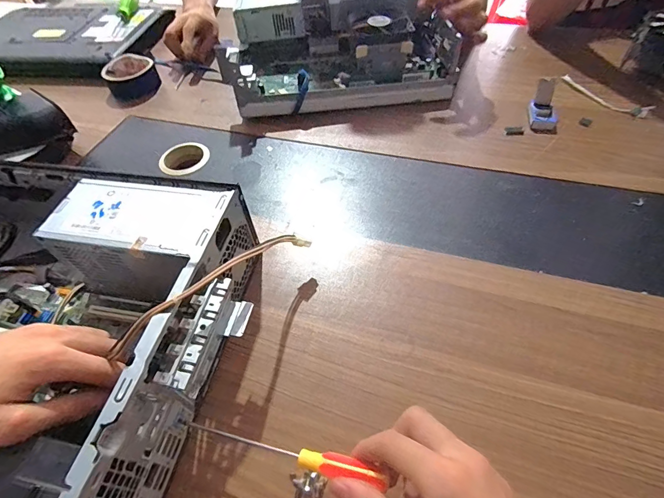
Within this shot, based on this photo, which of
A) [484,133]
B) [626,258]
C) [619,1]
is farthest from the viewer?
[619,1]

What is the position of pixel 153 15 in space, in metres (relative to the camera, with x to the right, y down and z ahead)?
(-0.373, -0.489, 0.785)

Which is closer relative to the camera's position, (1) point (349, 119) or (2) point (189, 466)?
(2) point (189, 466)

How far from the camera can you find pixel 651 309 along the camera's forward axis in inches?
13.86

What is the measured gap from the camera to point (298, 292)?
0.383 metres

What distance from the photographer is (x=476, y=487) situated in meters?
0.188

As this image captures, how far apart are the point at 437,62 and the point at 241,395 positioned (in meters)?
0.534

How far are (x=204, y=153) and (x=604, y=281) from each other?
0.513 m

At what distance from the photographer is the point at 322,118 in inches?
22.06

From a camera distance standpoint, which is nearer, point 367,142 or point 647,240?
point 647,240

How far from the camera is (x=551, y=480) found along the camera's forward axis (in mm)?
271

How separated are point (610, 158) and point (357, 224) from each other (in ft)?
1.141

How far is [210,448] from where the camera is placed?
298 mm

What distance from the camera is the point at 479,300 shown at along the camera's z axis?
1.200ft

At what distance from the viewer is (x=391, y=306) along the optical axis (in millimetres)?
365

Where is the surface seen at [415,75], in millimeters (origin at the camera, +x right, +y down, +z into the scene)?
(127, -263, 566)

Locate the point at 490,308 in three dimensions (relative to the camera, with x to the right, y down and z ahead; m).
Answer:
(0.154, 0.058, 0.360)

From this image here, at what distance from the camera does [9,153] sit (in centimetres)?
50.0

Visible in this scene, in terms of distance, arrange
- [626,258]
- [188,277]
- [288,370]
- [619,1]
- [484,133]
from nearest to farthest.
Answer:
1. [188,277]
2. [288,370]
3. [626,258]
4. [484,133]
5. [619,1]

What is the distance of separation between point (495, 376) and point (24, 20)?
1.120 meters

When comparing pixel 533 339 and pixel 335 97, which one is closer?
pixel 533 339

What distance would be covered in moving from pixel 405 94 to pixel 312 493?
0.524 metres

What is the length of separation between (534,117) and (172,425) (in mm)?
579
